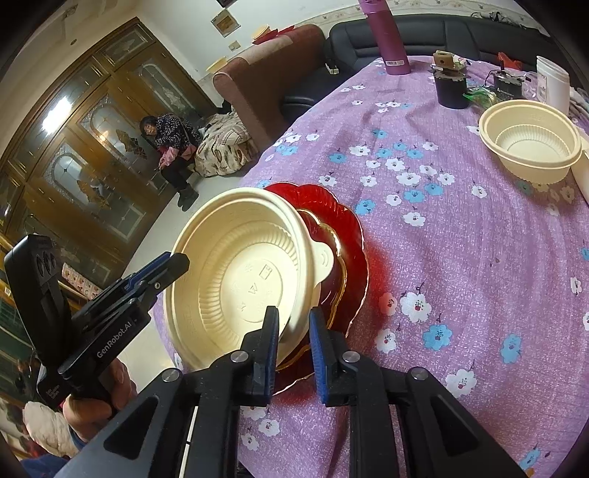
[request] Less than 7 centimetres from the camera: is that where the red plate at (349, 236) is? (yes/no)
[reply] no
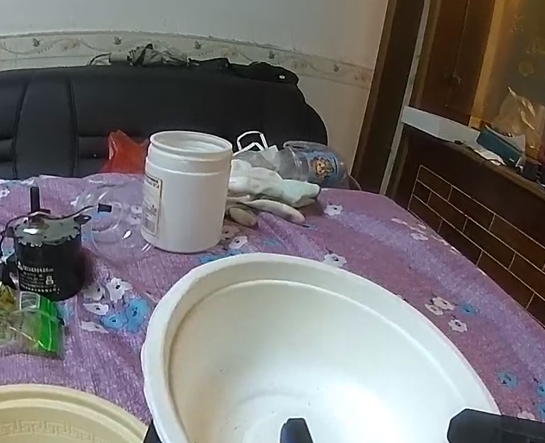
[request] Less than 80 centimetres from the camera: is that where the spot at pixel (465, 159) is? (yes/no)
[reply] no
